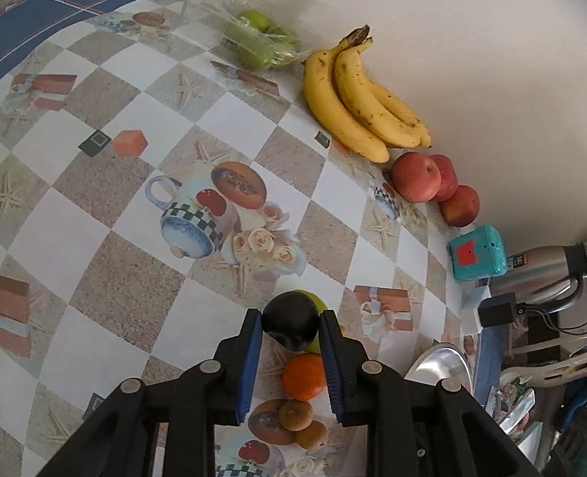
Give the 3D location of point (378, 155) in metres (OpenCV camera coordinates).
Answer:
(0.110, -0.108, 0.320)

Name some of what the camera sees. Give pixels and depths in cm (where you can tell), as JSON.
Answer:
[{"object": "green mango", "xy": [318, 300]}, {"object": "dark plum", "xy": [290, 323], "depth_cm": 11.3}]

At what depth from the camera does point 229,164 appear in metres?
0.22

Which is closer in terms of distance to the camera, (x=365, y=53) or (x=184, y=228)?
(x=184, y=228)

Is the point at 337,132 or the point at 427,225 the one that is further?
the point at 427,225

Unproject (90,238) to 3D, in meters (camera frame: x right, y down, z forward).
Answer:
(-0.140, -0.002, 0.145)

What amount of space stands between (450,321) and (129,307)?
16.00 inches

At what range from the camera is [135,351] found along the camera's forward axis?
5.50 inches

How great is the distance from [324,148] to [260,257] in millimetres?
160

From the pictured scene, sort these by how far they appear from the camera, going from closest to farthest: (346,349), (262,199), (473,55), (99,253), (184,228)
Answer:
1. (346,349)
2. (99,253)
3. (184,228)
4. (262,199)
5. (473,55)

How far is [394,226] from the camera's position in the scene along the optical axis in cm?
32.1

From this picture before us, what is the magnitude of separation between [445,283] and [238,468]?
36.8 cm

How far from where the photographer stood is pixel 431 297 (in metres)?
0.33

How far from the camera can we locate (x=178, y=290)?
6.69 inches

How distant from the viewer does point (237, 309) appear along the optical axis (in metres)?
0.19

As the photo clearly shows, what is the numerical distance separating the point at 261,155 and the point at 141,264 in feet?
0.49

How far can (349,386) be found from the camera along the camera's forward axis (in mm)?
69

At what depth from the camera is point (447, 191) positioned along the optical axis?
379mm
